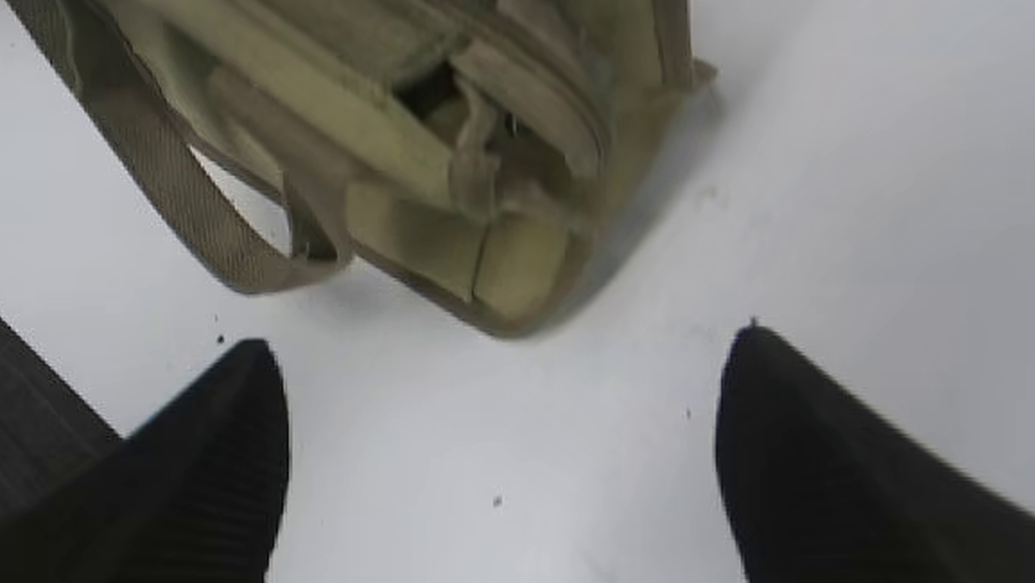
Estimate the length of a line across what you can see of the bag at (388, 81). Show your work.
Physical size ≈ 28.2 cm
Endpoints: (63, 81), (711, 81)
Apparent size = 711 − 63 = 648 px
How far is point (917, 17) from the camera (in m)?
0.422
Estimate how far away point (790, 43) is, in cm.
43.1
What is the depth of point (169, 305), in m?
0.440
